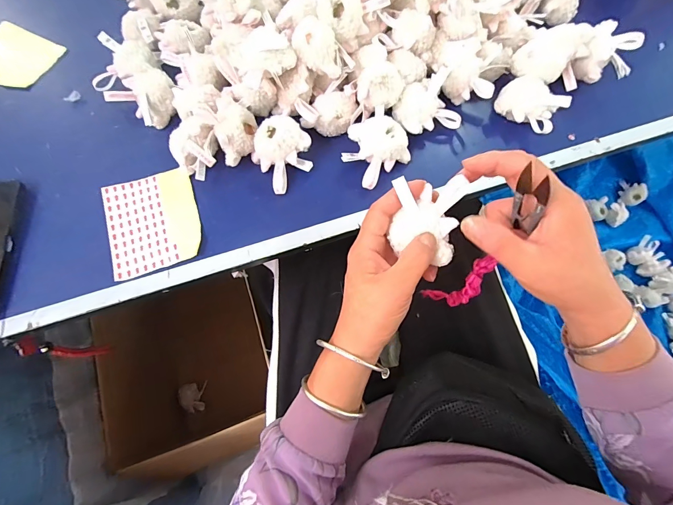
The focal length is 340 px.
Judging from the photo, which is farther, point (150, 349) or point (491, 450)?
point (150, 349)

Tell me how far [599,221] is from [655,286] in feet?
0.673

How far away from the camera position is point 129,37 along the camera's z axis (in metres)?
0.446

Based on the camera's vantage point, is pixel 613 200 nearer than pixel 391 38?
No

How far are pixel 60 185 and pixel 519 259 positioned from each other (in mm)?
501

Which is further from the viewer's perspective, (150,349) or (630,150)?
(630,150)

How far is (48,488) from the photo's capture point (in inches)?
17.01

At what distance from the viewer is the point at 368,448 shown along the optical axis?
0.365 meters

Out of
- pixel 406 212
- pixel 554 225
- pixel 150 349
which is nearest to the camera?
pixel 554 225

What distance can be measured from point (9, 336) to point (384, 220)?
0.400 metres

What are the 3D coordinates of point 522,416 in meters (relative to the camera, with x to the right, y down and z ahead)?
(0.180, 0.159, 0.332)

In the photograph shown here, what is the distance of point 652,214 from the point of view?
929mm

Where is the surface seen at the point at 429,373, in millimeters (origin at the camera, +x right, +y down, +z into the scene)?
(99, 129, 364)

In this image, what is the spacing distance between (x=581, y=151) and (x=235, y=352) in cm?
85.4

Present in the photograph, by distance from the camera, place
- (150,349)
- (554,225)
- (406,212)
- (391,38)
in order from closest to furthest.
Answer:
1. (554,225)
2. (406,212)
3. (391,38)
4. (150,349)

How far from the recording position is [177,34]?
1.425 feet

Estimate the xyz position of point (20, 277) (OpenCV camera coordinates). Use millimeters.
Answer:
(-342, 27, 366)

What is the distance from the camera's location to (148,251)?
14.95 inches

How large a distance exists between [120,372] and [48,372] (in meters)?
0.162

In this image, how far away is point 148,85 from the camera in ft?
1.329

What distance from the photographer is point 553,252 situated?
244mm

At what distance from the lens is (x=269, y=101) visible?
1.354 ft

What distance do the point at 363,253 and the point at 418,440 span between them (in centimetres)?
19.7
